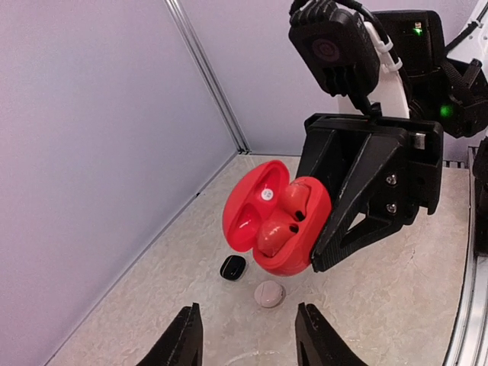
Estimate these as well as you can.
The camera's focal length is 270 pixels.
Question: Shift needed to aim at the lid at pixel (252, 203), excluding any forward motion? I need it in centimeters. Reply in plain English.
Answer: To point right at the lid at pixel (252, 203), I need to shift 0.2 centimeters to the right and 2.5 centimeters up.

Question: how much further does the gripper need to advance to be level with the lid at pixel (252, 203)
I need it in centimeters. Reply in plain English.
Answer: The remaining forward travel before the fingers are even with the lid at pixel (252, 203) is 4.3 centimeters.

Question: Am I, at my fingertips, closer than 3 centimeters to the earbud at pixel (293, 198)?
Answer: no

